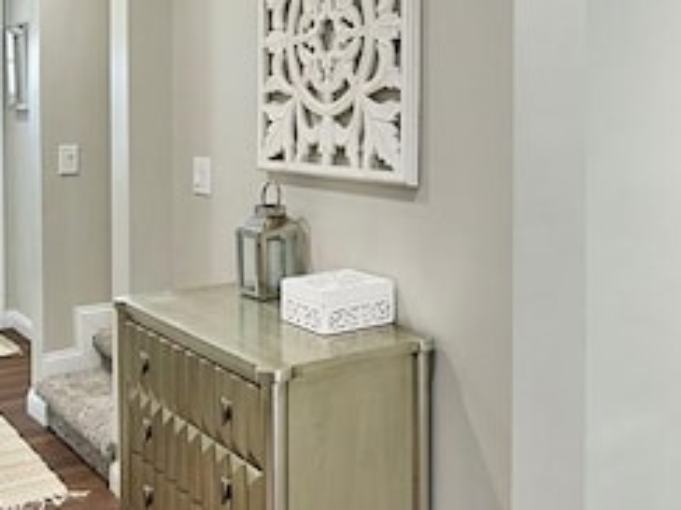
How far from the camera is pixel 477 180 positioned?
2.11 m

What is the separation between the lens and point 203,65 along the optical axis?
329 centimetres

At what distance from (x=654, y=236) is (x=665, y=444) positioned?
35 centimetres

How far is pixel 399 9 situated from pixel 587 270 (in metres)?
1.01

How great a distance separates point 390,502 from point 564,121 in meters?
1.08

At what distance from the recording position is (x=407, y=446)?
7.39 ft

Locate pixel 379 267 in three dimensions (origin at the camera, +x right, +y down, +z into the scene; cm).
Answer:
(10, 3, 244)

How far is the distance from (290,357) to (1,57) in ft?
15.4

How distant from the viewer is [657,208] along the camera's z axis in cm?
159

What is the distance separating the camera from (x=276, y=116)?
9.11 ft

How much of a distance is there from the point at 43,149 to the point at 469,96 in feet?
9.96

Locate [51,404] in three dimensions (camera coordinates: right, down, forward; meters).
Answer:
(-1.19, 0.63, 4.31)

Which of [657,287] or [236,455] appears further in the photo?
[236,455]

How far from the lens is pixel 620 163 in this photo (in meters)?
1.53

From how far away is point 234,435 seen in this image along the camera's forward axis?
7.10 ft

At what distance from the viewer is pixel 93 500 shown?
3.62 m

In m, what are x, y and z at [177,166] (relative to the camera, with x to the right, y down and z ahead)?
(-0.54, -0.30, 3.48)

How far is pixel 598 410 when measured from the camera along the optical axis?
1.53 metres

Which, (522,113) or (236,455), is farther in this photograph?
(236,455)

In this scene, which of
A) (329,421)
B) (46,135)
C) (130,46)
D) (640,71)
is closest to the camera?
(640,71)

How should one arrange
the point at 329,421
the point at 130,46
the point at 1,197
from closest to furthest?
1. the point at 329,421
2. the point at 130,46
3. the point at 1,197

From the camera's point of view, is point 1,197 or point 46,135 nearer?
point 46,135

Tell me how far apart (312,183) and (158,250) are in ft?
3.29
